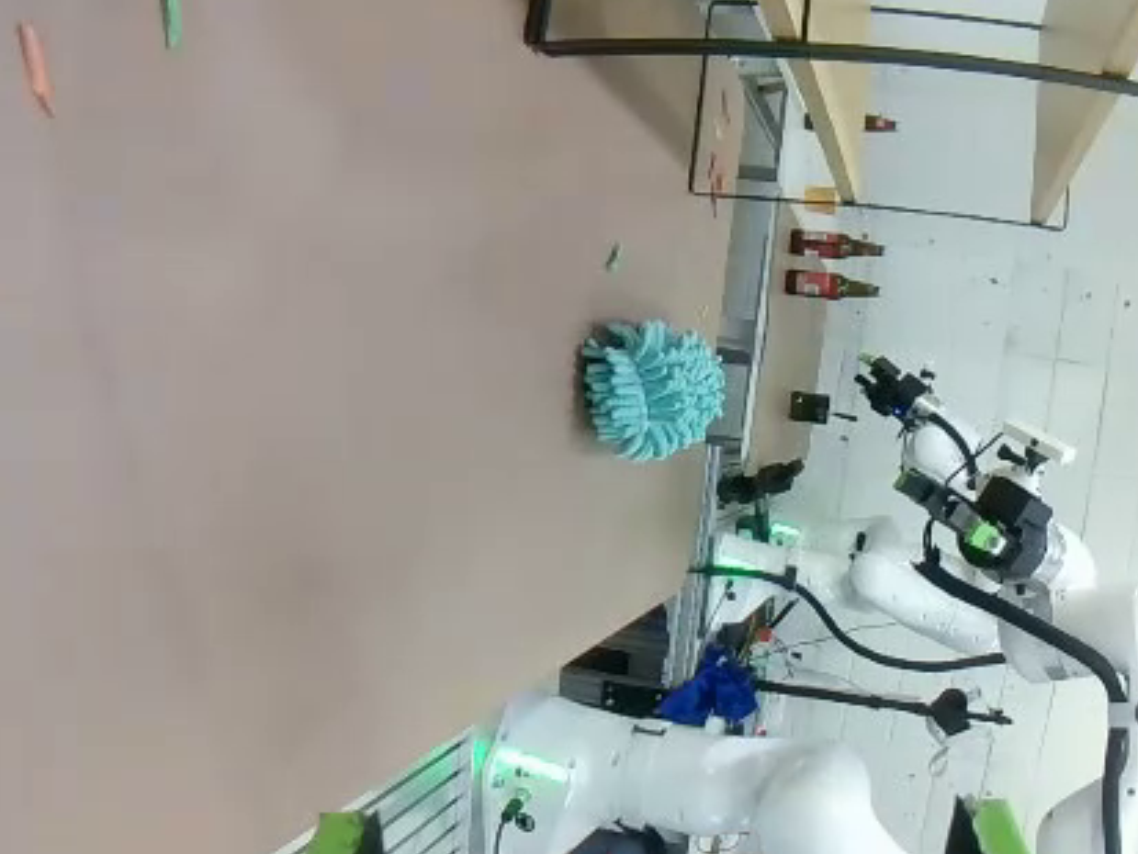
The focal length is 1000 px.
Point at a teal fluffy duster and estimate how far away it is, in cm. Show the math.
Location: (654, 381)
Opposite edges: (650, 321), (659, 458)
Apparent span = √((659 - 650)² + (458 - 321)²) = 137 px
Physical span ≈ 10.8 cm
Depth = focal length · physical span / apparent span = 1000 · 10.8 / 137 = 78.8 cm
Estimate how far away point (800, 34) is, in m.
0.48
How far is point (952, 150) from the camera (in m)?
2.75
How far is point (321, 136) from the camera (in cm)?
37.2
